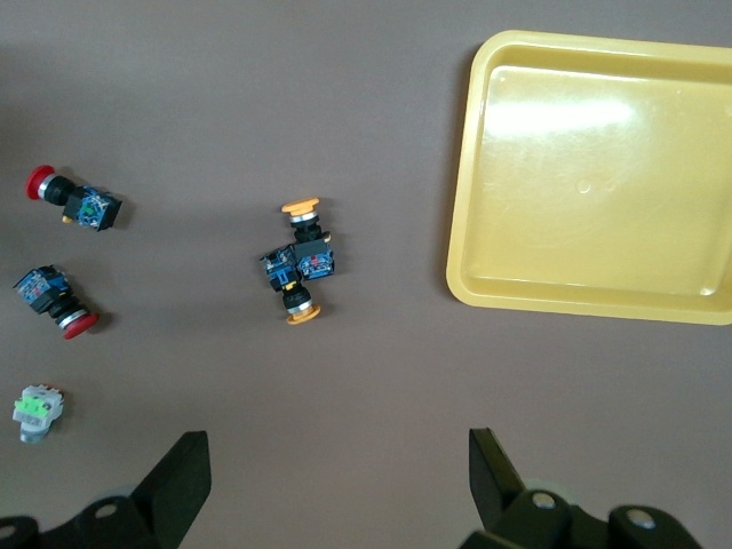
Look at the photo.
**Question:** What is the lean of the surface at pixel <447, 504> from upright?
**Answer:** Roughly 90 degrees

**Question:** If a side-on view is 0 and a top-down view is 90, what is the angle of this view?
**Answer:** Roughly 76 degrees

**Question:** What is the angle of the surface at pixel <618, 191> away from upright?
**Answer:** Roughly 90 degrees

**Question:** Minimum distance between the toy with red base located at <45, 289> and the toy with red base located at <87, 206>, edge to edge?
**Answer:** Roughly 2 in

